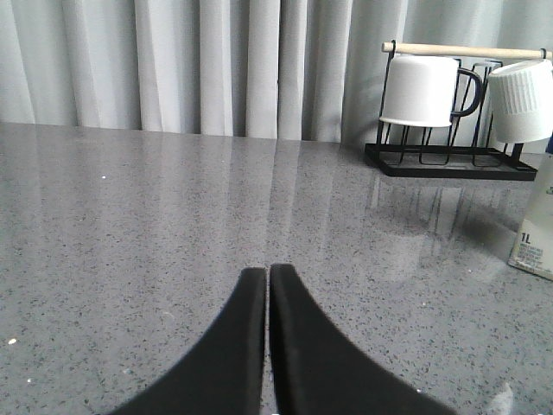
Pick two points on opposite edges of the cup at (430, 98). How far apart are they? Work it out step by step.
Real size ≈ 8.7 cm
Endpoints: (428, 126), (435, 56)
Size in the image = sqrt((435 - 428)^2 + (126 - 56)^2) = 70 px
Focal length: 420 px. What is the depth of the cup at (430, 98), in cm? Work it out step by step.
Depth = focal length * real size / size in the image = 420 * 8.7 / 70 = 52.2 cm
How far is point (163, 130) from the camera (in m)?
0.767
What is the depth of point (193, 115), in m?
0.780
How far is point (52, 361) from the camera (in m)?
0.249
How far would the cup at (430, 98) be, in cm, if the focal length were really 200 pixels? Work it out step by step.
Depth = focal length * real size / size in the image = 200 * 8.7 / 70 = 24.9 cm
